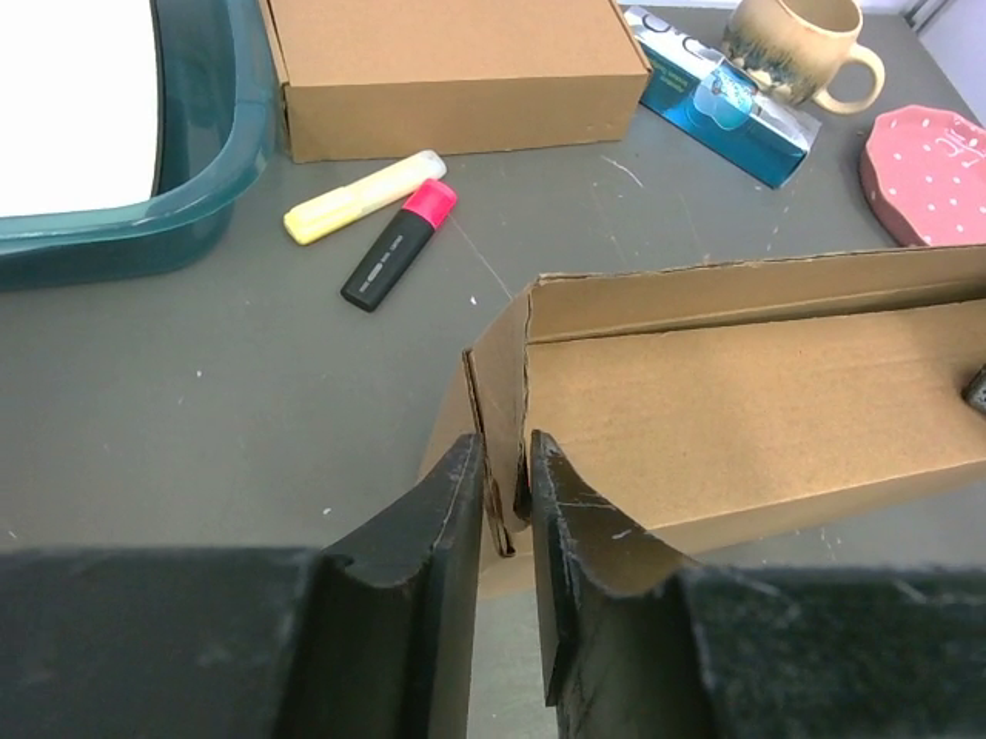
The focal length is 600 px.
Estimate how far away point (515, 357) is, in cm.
14.4
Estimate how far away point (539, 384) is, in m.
0.17
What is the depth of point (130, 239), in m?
0.31
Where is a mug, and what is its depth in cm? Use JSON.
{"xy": [792, 45], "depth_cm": 47.1}
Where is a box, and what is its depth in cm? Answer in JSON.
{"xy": [385, 77], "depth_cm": 37.7}
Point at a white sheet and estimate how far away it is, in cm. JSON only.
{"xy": [77, 60], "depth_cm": 34.9}
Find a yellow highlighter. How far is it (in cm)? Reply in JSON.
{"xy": [330, 211], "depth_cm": 37.9}
